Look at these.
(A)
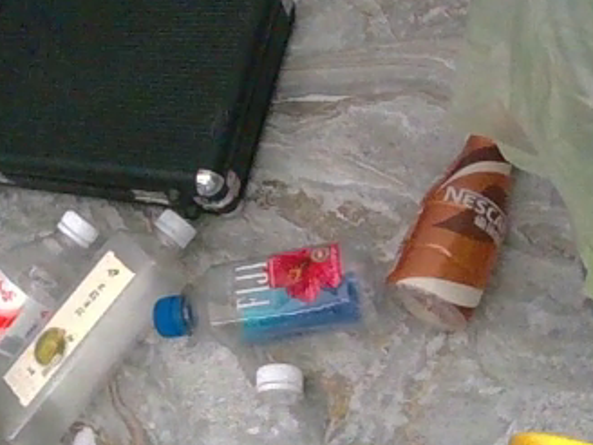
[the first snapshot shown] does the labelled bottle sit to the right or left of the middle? left
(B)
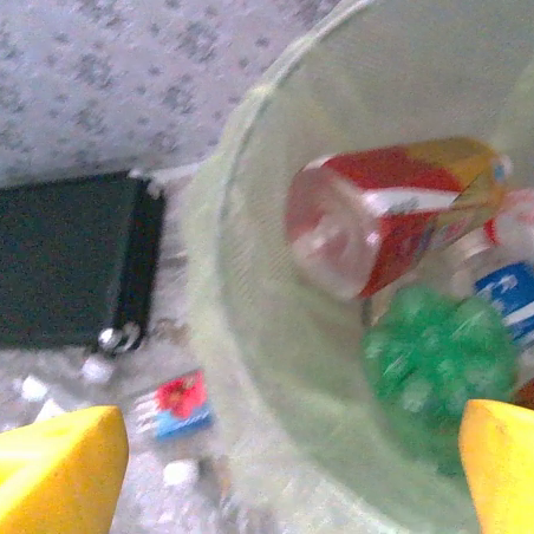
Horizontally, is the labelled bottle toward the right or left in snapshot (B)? right
